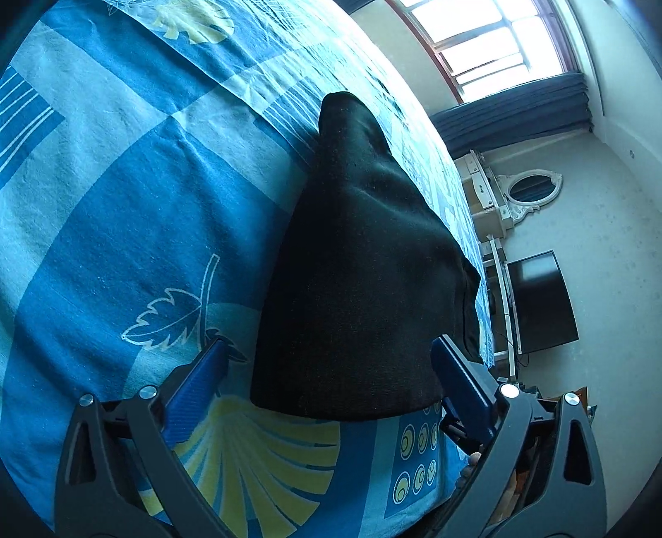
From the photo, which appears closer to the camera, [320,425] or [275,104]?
[320,425]

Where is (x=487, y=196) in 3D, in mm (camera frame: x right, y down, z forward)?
(1584, -726, 2155)

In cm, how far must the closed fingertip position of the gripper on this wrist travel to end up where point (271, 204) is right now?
8.3

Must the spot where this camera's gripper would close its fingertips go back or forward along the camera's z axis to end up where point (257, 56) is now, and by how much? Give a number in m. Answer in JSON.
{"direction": "forward", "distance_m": 0.048}

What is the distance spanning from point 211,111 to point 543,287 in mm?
2341

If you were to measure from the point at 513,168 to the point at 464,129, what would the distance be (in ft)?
2.874

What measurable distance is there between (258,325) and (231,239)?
4.5 cm

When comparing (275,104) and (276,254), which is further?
(275,104)

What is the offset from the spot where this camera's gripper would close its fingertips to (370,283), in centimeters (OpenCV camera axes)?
(2.1, -2.7, 0.4)

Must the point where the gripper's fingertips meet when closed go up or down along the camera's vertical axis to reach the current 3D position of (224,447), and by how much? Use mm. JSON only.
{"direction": "down", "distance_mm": 44}

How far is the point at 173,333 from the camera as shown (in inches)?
3.39

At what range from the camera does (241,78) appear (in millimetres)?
154

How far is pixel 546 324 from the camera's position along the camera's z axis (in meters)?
1.387

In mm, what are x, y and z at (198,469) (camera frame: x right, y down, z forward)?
(-55, 84, 71)

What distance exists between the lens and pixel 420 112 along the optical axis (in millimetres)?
1027

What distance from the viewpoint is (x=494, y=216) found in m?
2.100

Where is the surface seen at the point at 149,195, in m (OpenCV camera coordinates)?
(-0.080, -0.032, 0.089)

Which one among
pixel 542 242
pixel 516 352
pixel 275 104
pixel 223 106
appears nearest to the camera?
pixel 223 106

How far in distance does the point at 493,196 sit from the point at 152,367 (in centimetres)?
276.1

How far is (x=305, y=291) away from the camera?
0.117 metres

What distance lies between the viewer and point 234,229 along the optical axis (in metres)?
0.123

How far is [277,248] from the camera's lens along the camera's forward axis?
0.143 m

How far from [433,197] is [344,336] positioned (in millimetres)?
531

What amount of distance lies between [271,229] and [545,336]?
2.099 metres

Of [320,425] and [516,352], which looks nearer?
[320,425]

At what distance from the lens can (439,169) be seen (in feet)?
2.548

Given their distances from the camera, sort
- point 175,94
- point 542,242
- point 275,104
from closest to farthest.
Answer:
point 175,94 → point 275,104 → point 542,242
